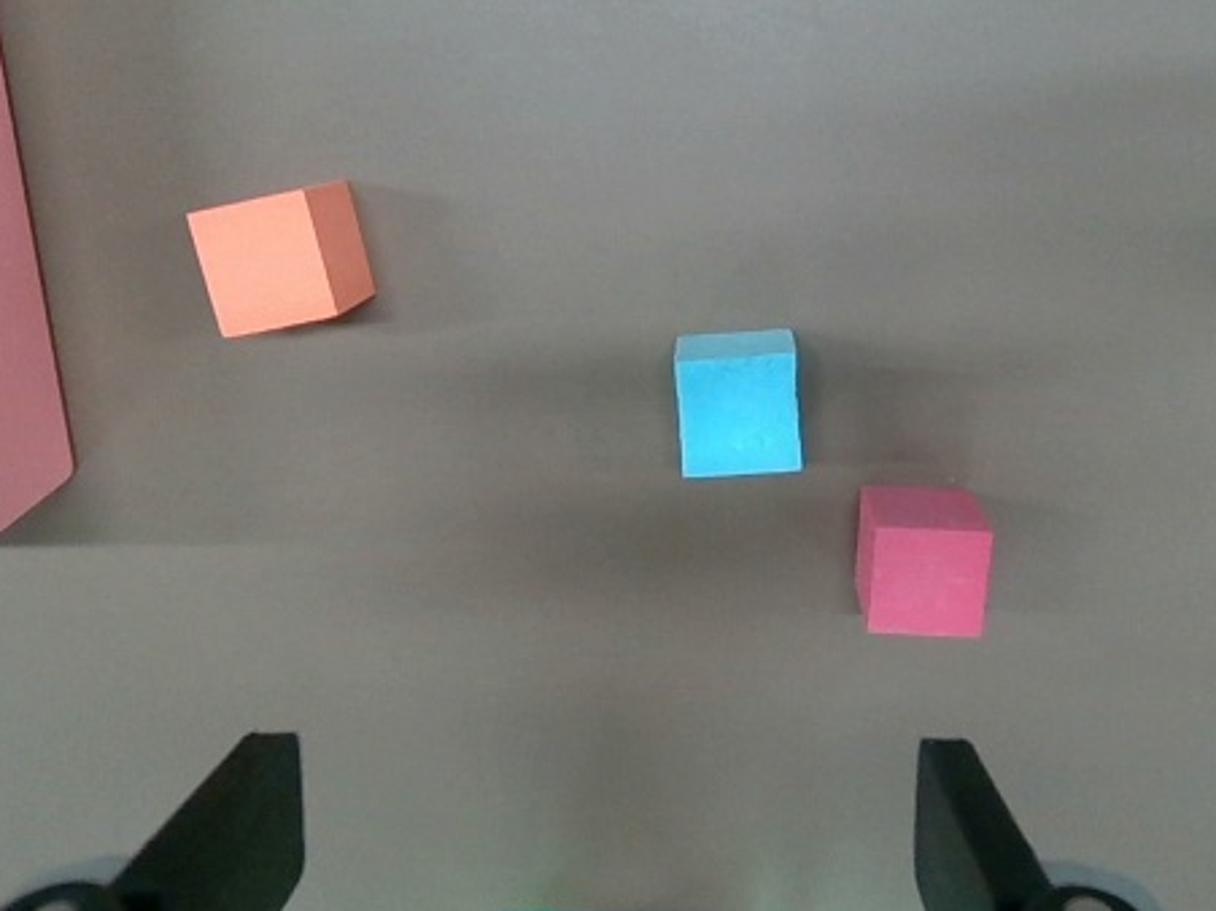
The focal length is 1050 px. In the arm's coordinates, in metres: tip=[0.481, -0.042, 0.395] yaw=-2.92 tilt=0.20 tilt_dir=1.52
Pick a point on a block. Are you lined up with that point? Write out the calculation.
Block: at (740, 429)
Where the gripper would land: (700, 277)
Offset right in the image ≈ 0.020 m
Offset up in the image ≈ -0.064 m
Image right, in the arm's axes = (cos(yaw), sin(yaw)) = (cos(-2.92), sin(-2.92)) = (-0.976, -0.220)
Image up, in the arm's axes = (-sin(yaw), cos(yaw)) = (0.220, -0.976)
Move = offset right · image right + offset up · image up = 0.020 · (-0.976, -0.220) + (-0.064) · (0.220, -0.976) = (-0.034, 0.058) m
Goal = tip + move = (0.481, -0.042) + (-0.034, 0.058) = (0.447, 0.016) m
Distance to move = √((-0.034)² + 0.058²) = 0.067 m
Lined up (within 0.02 m)? 0.067 ≥ 0.02, so no
